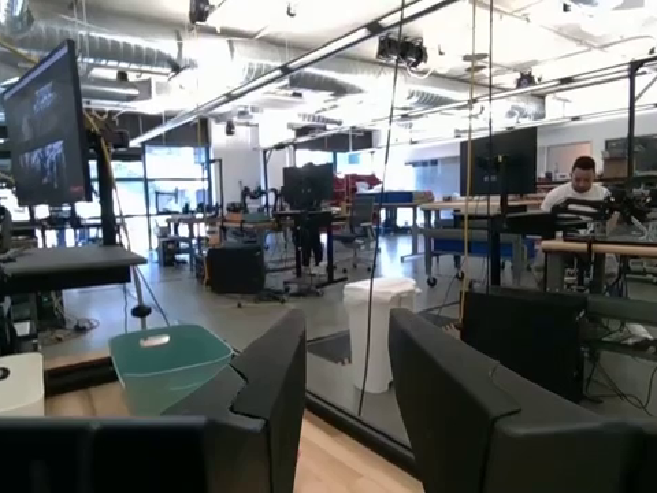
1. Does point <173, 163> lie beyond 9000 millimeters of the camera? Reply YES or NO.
NO
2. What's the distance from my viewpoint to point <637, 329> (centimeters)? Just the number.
253.1
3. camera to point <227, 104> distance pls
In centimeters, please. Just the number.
541.6
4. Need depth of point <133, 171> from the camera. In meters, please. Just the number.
5.300
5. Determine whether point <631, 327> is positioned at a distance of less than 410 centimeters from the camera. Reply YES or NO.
YES
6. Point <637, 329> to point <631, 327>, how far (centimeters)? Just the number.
3.2
